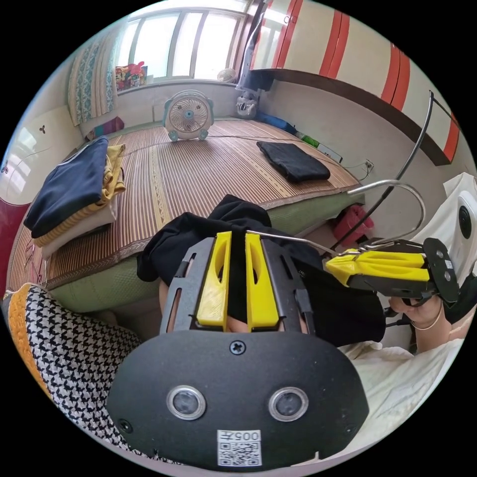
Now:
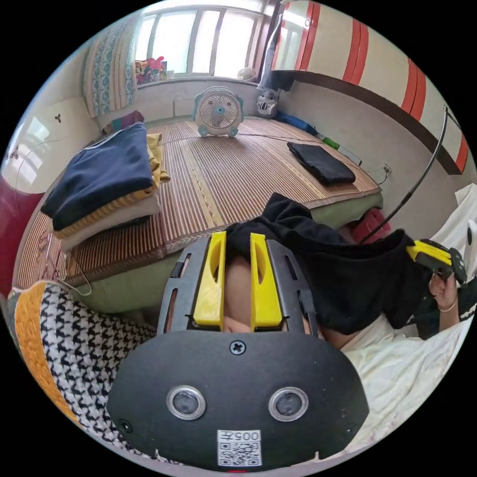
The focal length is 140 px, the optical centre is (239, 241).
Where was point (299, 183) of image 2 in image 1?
[262, 182]
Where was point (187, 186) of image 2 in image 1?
[146, 192]
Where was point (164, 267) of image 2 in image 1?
[119, 271]
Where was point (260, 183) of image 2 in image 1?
[219, 186]
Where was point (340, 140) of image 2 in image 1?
[320, 138]
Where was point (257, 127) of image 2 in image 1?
[232, 129]
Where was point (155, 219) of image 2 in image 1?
[114, 227]
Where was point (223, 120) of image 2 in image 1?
[193, 124]
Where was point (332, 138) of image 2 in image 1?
[312, 136]
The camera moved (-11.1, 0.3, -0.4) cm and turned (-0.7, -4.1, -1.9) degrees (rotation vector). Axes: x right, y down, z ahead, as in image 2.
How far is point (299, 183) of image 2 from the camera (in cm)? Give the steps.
Match in image 1: (262, 182)
Lens distortion: too large to triangulate
Depth by eye ≈ 52.2 cm
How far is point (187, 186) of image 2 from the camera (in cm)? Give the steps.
Match in image 1: (146, 192)
Lens distortion: too large to triangulate
Depth by eye ≈ 41.9 cm
